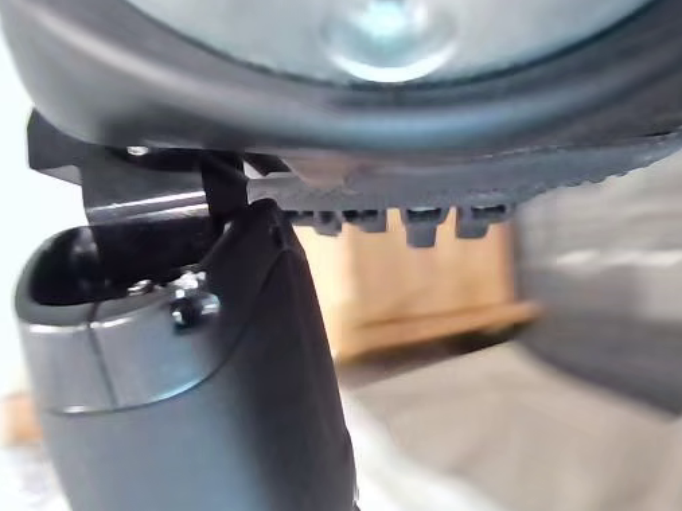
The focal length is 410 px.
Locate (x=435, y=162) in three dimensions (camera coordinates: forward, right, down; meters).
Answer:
(0.060, 0.014, -0.014)

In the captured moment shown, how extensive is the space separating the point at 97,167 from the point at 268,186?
0.029 meters

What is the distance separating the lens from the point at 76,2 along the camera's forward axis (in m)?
0.045

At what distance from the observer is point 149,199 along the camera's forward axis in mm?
61

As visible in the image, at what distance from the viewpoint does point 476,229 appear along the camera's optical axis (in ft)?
0.344

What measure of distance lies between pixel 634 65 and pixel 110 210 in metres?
0.072

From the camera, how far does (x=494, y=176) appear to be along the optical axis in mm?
71

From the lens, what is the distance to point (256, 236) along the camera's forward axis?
0.209ft

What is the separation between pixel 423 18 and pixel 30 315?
5.8 centimetres

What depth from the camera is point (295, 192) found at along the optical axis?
0.083 metres

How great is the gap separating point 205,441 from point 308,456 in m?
0.021

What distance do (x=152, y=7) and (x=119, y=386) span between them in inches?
1.76

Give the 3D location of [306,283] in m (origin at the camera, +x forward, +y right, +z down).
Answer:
(0.076, -0.007, 0.005)

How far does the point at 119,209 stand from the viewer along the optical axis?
61 mm

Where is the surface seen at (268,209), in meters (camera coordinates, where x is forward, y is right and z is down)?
(0.069, -0.012, -0.008)

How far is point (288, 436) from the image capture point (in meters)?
0.065

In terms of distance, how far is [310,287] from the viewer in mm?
78

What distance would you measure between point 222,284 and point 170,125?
0.072 feet
